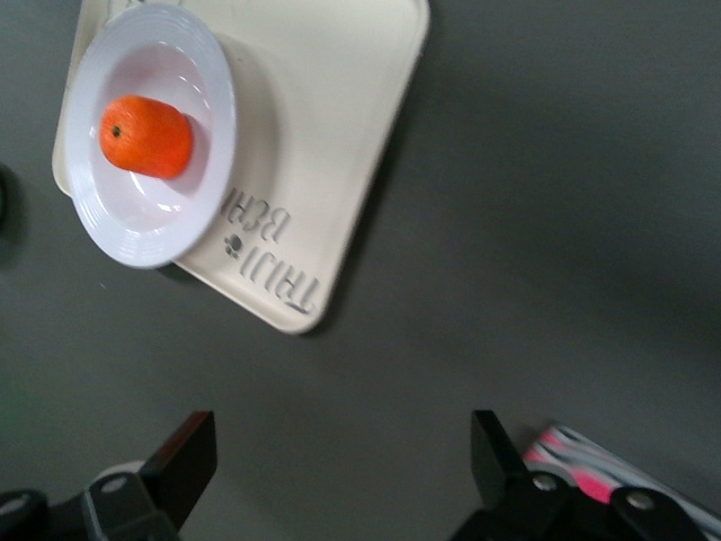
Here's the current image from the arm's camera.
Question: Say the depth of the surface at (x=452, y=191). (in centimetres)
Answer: It's roughly 29 centimetres from the lens.

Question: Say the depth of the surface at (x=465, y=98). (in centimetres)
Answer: It's roughly 28 centimetres from the lens.

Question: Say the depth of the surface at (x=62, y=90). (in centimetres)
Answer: It's roughly 49 centimetres from the lens.

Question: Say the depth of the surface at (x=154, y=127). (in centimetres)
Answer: It's roughly 35 centimetres from the lens.

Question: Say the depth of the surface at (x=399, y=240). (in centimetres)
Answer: It's roughly 31 centimetres from the lens.

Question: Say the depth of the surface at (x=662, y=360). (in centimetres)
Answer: It's roughly 24 centimetres from the lens.

